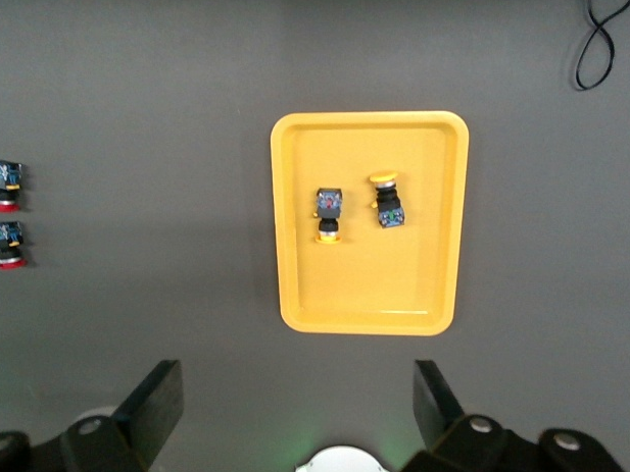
In terms of distance to the camera, between pixel column 155, row 413 and pixel column 56, row 276 the larger belongs to pixel column 56, row 276.
As far as I can tell, pixel column 392, row 158 is 56.1 centimeters from the camera.
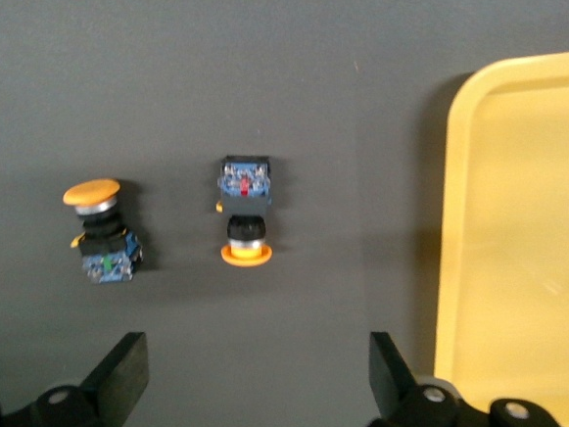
As far as I can tell, pixel column 266, row 228 is 30.9 centimeters from the camera.
